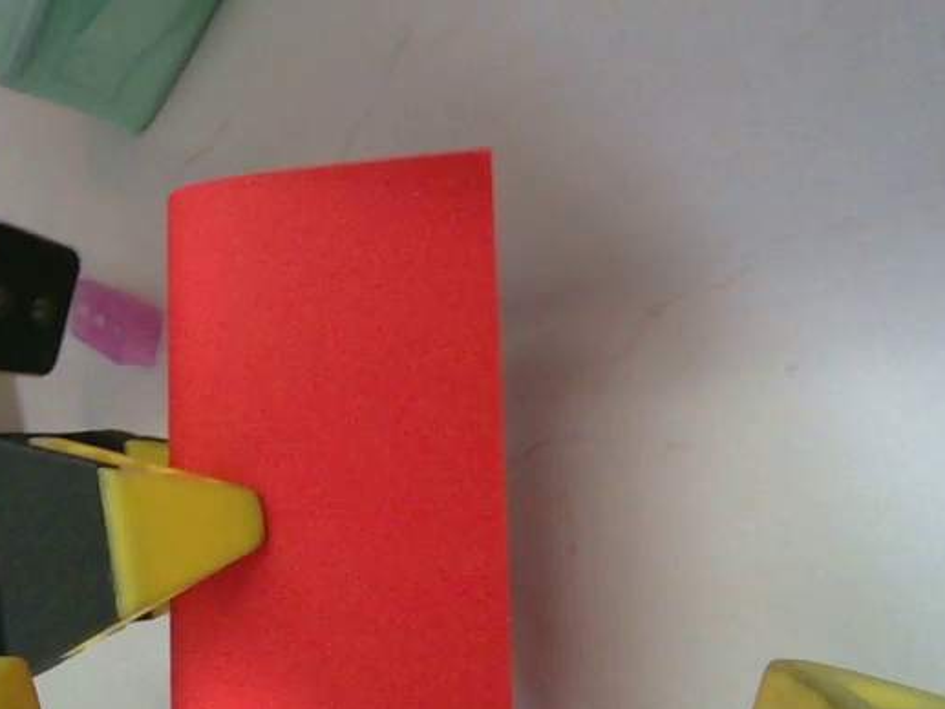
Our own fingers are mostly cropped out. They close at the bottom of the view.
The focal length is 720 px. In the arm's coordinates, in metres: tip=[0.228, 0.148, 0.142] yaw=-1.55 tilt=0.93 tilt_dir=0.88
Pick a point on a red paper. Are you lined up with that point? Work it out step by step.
Red paper: at (342, 662)
Going straight down, the gripper lands at: (754, 598)
Offset right in the image ≈ -0.068 m
Offset up in the image ≈ -0.016 m
Image right, in the arm's axes = (cos(yaw), sin(yaw)) = (cos(-1.55), sin(-1.55)) = (0.021, -1.000)
Image up, in the arm's axes = (-sin(yaw), cos(yaw)) = (1.000, 0.021)
Move = offset right * image right + offset up * image up = -0.068 * (0.021, -1.000) + (-0.016) * (1.000, 0.021) = (-0.017, 0.068) m
New position = tip + move = (0.228, 0.148) + (-0.017, 0.068) = (0.211, 0.216) m
Length of the move = sqrt((-0.017)^2 + 0.068^2) = 0.070 m
Lined up (within 0.02 m)? 0.070 >= 0.02, so no
